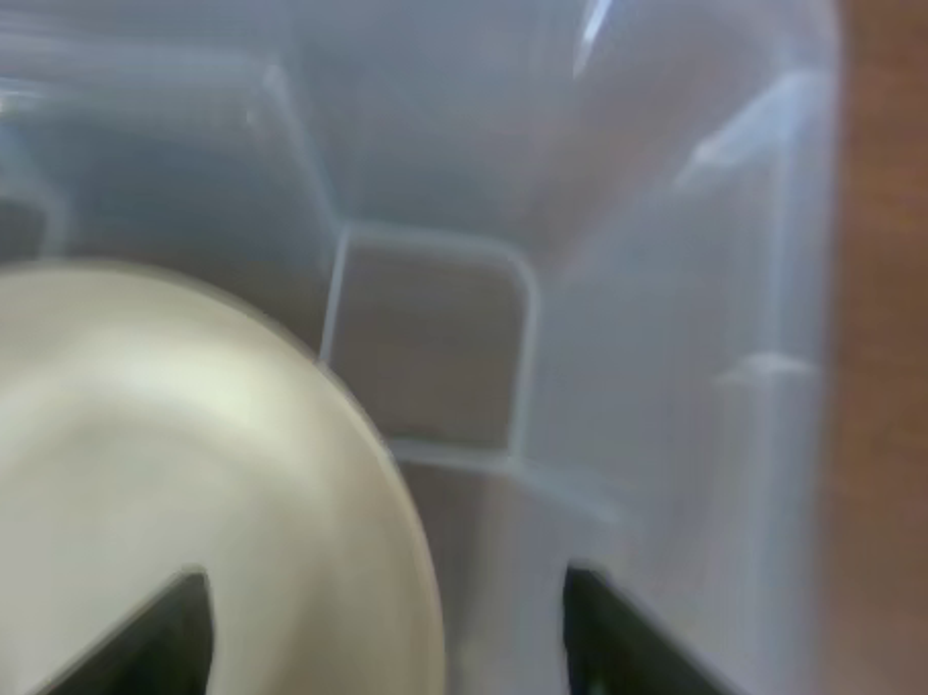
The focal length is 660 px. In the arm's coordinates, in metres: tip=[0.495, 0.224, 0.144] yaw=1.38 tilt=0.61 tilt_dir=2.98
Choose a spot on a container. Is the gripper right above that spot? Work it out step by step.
Container: pixel (496, 184)
Going straight down, the gripper lands at: (379, 549)
Gap right in the picture ≈ 0.044 m
Gap up in the picture ≈ 0.133 m
Picture right, in the arm's axes = (cos(yaw), sin(yaw)) = (cos(1.38), sin(1.38)) = (0.190, 0.982)
Picture up, in the arm's axes = (-sin(yaw), cos(yaw)) = (-0.982, 0.190)
Move = gap right · picture right + gap up · picture up = 0.044 · (0.190, 0.982) + 0.133 · (-0.982, 0.190) = (-0.122, 0.068) m
New position = tip + move = (0.495, 0.224) + (-0.122, 0.068) = (0.373, 0.292) m
Length of the move = √((-0.122)² + 0.068²) = 0.140 m
Lined up (within 0.02 m)? 0.140 ≥ 0.02, so no
